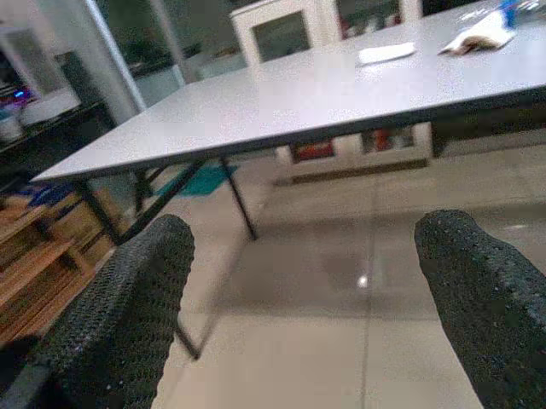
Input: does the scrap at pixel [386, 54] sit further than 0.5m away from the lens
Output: yes
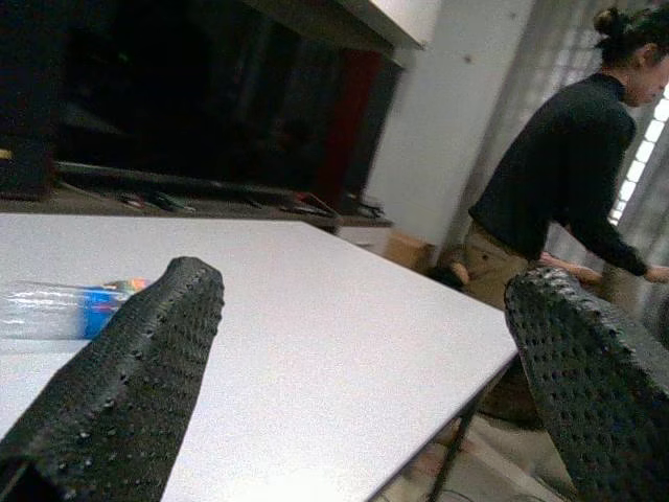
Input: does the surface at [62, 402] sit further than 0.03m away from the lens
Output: yes
